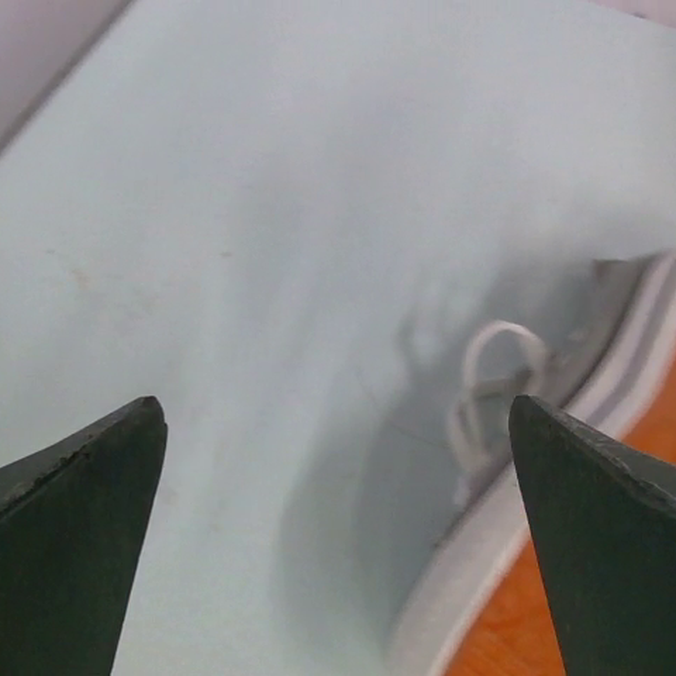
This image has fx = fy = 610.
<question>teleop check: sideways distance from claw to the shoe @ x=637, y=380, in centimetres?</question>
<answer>12.0 cm right.</answer>
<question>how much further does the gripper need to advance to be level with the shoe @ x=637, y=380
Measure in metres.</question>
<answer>0.057 m.</answer>
